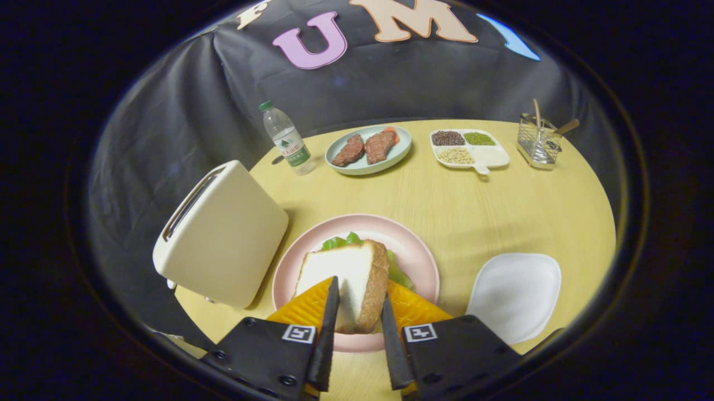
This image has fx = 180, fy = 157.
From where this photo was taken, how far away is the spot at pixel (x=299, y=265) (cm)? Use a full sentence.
The distance between the lens and the spot at pixel (x=299, y=265) is 23.6 centimetres.

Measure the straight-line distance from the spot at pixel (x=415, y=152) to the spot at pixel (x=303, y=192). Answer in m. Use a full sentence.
A straight line from the spot at pixel (x=415, y=152) to the spot at pixel (x=303, y=192) would be 0.266 metres long.

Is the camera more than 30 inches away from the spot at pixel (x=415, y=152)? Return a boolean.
False

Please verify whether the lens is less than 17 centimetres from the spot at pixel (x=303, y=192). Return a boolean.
False

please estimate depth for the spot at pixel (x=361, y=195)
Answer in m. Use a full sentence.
From the lens, the spot at pixel (x=361, y=195) is about 0.331 metres away.

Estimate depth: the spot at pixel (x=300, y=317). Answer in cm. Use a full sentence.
Measured from the camera, the spot at pixel (x=300, y=317) is 8.0 centimetres away.

